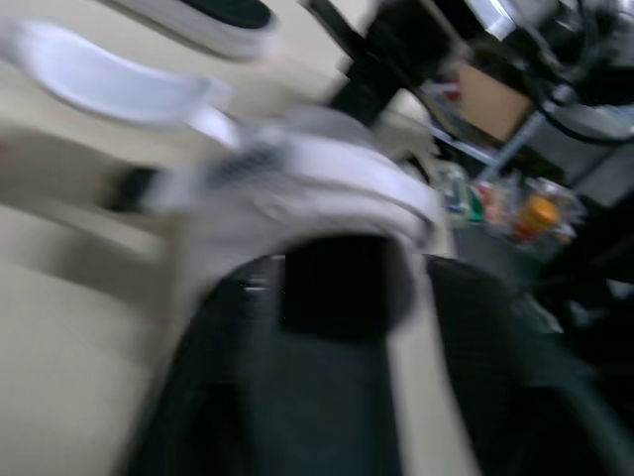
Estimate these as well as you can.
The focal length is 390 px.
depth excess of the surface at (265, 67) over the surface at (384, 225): 203 millimeters
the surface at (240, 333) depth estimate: 66 millimeters
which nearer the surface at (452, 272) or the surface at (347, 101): the surface at (452, 272)
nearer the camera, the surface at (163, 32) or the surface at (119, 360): the surface at (119, 360)
